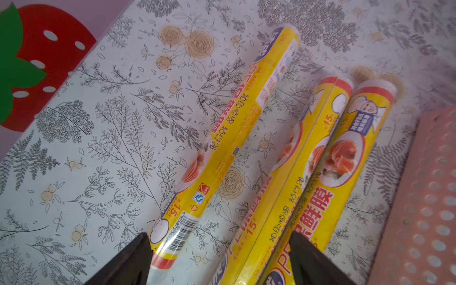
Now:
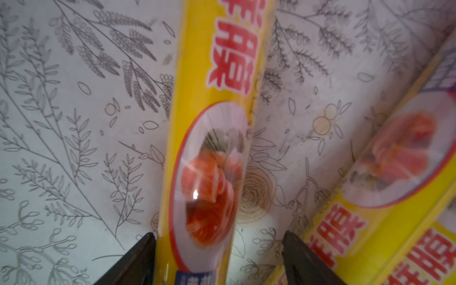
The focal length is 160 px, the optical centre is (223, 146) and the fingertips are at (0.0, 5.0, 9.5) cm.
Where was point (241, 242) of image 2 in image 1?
[228, 211]
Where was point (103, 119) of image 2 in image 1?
[160, 146]
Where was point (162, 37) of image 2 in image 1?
[187, 111]
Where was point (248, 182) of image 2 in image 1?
[229, 174]
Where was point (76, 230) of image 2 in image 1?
[140, 204]
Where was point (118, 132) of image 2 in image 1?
[166, 152]
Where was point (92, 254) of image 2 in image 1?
[146, 219]
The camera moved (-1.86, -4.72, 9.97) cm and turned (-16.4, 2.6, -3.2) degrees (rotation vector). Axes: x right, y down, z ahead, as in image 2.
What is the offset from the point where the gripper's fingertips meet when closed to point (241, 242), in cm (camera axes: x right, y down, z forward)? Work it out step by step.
Same point in image 1: (228, 211)
Lens distortion: small
With the camera's turn undone = (228, 211) rotated by (16.4, -2.6, 3.2) degrees = (218, 162)
Shift in y = 162 - 242 = -80 px
Pixels from centre = 162 - 146 = 16 px
Depth = (focal length × move down - pixels from centre × move ahead) / shift = (160 × (-4.72) - 16 × 9.97) / (-80) = (-755.2 - 159.52) / (-80) = -914.72 / (-80) = 11.4 cm
Right of the camera ≈ 1.4 cm
Down from the camera ≈ 6.4 cm
Offset = (right, down, depth) - fingertips = (1.4, 6.4, 11.4) - (0.0, 5.0, 9.5) = (1.4, 1.4, 1.9) cm
Between the fingers? no
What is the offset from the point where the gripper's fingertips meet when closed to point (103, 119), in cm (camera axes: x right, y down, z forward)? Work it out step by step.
Same point in image 1: (160, 146)
Lens distortion: small
With the camera's turn undone = (160, 146) rotated by (16.4, -2.6, 3.2) degrees = (150, 94)
Shift in x = 150 - 103 = 47 px
Pixels from centre = 150 - 223 = -73 px
Depth = (focal length × move right - pixels from centre × move ahead) / shift = (160 × (-1.86) - (-73) × 9.97) / 47 = (-297.6 - (-727.81)) / 47 = 430.21 / 47 = 9.2 cm
Right of the camera = (x - centre x) × depth / focal length = (103 - 223) × 9.2 / 160 = -6.9 cm
Down from the camera = (y - centre y) × depth / focal length = (119 - 146) × 9.2 / 160 = -1.6 cm
Offset = (right, down, depth) - fingertips = (-6.9, -1.6, 9.2) - (0.0, 5.0, 9.5) = (-6.9, -6.6, -0.3) cm
Between the fingers? no
